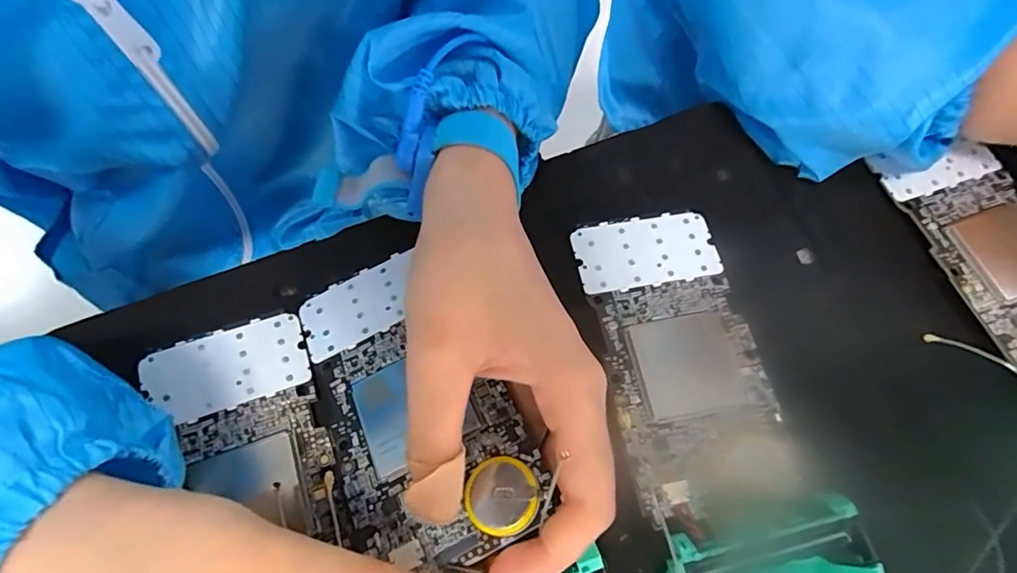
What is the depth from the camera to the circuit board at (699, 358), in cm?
21.7
